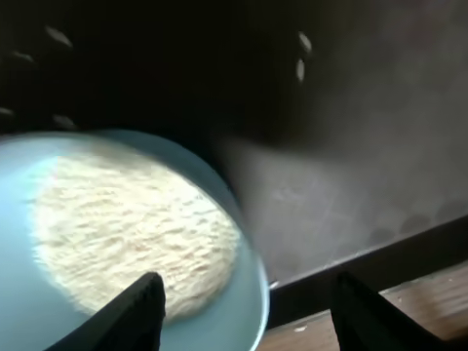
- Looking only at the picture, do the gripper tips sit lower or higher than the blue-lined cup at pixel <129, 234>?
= lower
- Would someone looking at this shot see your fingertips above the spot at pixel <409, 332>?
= yes
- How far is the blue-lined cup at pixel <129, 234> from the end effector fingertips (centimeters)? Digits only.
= 7.0
